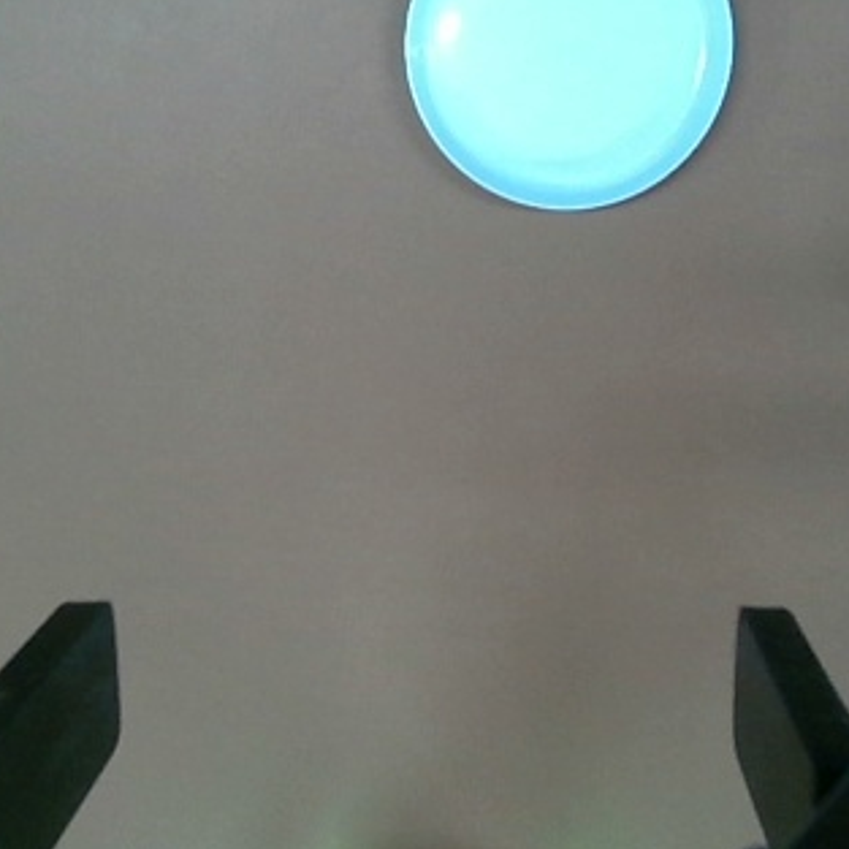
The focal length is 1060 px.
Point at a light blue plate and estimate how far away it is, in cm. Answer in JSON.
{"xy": [570, 6], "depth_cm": 60.5}
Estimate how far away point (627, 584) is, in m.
0.662
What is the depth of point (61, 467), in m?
0.665
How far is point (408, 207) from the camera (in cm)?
63.2
